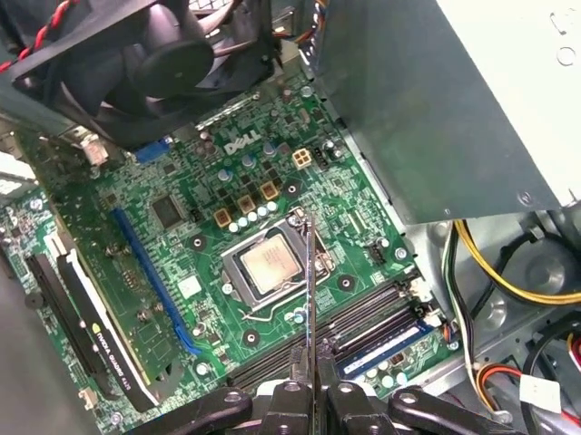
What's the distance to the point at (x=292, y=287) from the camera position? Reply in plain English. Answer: About 24.4cm.
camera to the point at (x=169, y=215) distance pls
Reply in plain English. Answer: Depth: 24.9cm.
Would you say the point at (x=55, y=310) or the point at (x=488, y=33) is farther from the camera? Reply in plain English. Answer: The point at (x=55, y=310).
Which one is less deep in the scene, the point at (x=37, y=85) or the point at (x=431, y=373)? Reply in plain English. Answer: That's the point at (x=37, y=85).
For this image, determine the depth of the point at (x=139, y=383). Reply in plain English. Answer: Somewhere near 17.5cm.
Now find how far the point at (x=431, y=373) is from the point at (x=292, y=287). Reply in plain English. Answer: It comes to 11.9cm.
